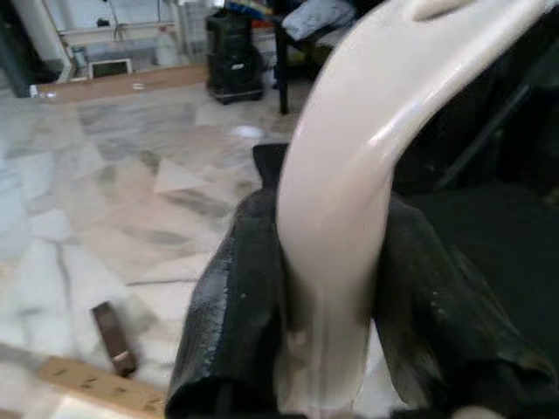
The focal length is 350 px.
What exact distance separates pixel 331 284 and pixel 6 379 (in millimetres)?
985

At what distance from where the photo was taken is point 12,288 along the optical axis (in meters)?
0.911

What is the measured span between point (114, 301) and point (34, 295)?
0.704ft

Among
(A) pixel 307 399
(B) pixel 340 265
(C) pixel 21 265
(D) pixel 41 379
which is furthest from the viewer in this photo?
(C) pixel 21 265

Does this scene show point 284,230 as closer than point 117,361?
Yes

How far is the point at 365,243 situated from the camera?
2.46 inches

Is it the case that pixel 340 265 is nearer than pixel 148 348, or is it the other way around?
pixel 340 265

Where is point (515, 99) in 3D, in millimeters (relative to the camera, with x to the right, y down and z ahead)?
(390, -175, 579)

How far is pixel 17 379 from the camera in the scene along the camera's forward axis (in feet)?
2.493

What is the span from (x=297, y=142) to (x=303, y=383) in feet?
0.190

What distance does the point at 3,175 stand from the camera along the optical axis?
1291 millimetres

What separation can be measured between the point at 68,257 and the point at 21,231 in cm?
21.8

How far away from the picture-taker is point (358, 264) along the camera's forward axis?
0.064m

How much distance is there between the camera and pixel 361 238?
2.42 inches

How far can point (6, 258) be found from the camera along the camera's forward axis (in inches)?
38.70

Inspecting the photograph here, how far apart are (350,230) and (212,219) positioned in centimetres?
104.9

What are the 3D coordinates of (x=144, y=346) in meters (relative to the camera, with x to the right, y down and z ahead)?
(-0.309, 0.322, 0.798)

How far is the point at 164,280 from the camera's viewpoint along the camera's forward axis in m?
0.918

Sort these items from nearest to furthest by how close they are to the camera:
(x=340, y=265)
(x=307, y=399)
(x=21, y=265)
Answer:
(x=340, y=265) < (x=307, y=399) < (x=21, y=265)

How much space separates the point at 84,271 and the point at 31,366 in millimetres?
246

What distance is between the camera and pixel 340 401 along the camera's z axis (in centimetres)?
9.0

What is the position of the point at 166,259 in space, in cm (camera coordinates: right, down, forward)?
(-31.3, 14.9, 96.7)

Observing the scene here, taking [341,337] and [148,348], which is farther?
[148,348]
